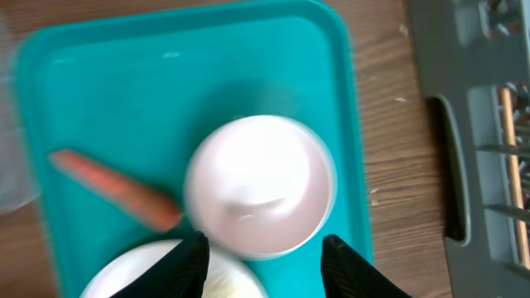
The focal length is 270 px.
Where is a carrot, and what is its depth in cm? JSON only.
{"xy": [138, 199], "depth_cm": 24.4}
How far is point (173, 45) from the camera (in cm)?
24.9
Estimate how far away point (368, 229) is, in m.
0.270
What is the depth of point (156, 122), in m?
0.256
